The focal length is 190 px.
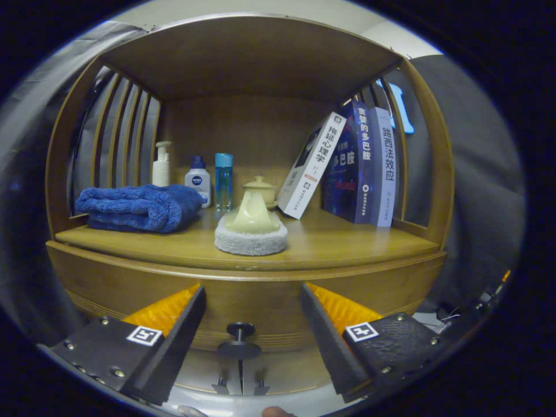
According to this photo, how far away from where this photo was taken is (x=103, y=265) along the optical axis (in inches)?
4.54

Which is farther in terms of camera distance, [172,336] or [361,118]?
[361,118]

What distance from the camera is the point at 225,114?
451 mm

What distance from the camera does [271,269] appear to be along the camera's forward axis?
0.507 ft

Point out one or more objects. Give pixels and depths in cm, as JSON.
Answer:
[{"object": "closed drawer", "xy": [249, 295], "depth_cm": 13.6}]

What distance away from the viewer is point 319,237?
0.768 ft

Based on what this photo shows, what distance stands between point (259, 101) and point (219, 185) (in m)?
0.31

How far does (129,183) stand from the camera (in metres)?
0.32

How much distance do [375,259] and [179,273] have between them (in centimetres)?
18.4

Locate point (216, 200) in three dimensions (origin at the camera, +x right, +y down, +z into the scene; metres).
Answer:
(-0.138, -0.021, 0.416)

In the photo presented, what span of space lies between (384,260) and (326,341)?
0.13 meters

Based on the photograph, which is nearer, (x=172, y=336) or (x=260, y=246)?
(x=172, y=336)

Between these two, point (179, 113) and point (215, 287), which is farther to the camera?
point (179, 113)

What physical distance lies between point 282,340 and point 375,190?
0.30 meters

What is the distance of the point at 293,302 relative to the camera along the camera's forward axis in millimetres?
142

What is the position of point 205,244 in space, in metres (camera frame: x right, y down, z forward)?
(-0.075, 0.043, 0.184)

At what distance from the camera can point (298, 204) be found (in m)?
0.34

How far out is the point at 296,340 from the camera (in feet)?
0.48
